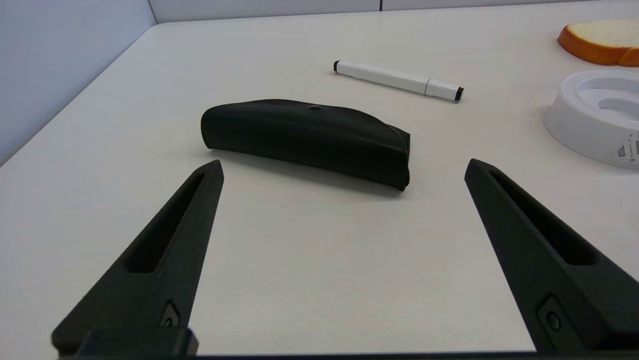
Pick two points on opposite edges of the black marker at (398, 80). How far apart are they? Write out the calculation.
True size ≈ 15.7 cm
Opposite edges: (333, 66), (462, 94)
Size in pixels = √((462 − 333)² + (94 − 66)²) = 132 px
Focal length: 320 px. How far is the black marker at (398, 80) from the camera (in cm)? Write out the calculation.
Depth = focal length × true size / size in pixels = 320 × 15.7 / 132 = 38.1 cm
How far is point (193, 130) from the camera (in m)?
0.33
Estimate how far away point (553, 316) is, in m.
0.07
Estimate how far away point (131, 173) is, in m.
0.28
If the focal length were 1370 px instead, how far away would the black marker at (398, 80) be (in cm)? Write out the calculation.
Depth = focal length × true size / size in pixels = 1370 × 15.7 / 132 = 162.9 cm
